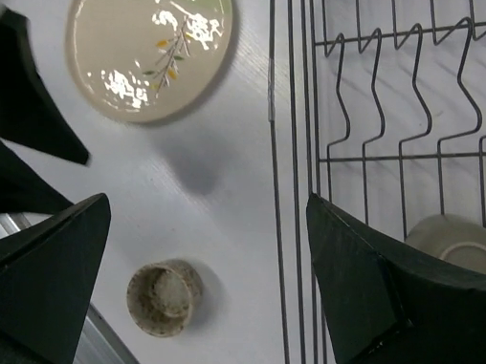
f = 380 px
Which edge of the photo, right or left, is the rack located at (402, 54) farther from?
A. left
B. right

A. left

Hooking the rack located at (402, 54) and towing it rightward across the picture would take it which way, away from the centre or toward the centre?
A. toward the centre
B. away from the centre

B. away from the centre

